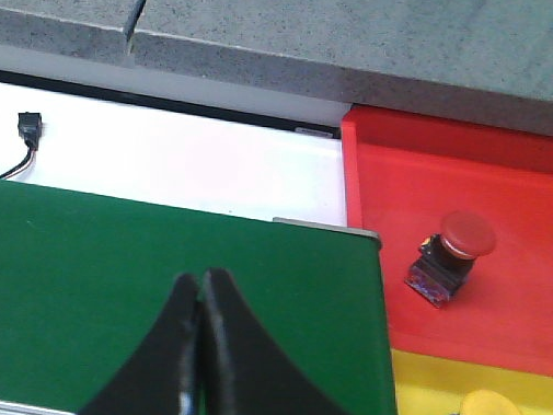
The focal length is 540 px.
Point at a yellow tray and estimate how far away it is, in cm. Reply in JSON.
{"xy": [433, 384], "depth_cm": 38.1}
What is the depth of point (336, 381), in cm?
31.4
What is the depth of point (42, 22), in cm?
49.1
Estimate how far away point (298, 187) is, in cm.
50.2
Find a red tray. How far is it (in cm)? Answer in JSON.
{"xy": [415, 169], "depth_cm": 53.2}
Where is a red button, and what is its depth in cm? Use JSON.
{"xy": [469, 237], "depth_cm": 38.4}
